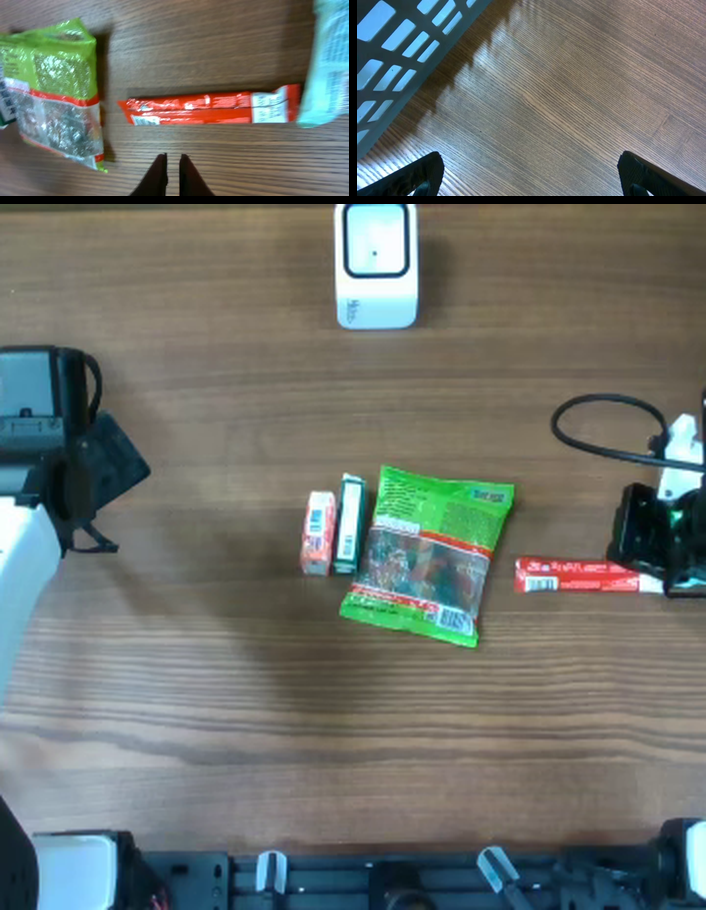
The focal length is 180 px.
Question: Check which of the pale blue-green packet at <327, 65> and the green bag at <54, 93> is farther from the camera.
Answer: The green bag.

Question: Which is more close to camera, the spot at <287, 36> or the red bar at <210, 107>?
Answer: The spot at <287, 36>.

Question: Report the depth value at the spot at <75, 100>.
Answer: 17.9 cm.

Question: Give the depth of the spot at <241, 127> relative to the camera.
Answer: 15.7 cm.

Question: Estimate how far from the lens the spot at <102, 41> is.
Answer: 17.2 cm.

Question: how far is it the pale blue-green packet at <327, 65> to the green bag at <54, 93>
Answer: 22.9 cm.

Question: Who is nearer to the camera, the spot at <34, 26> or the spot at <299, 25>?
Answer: The spot at <299, 25>.

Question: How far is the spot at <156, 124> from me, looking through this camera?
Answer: 17.9 cm.

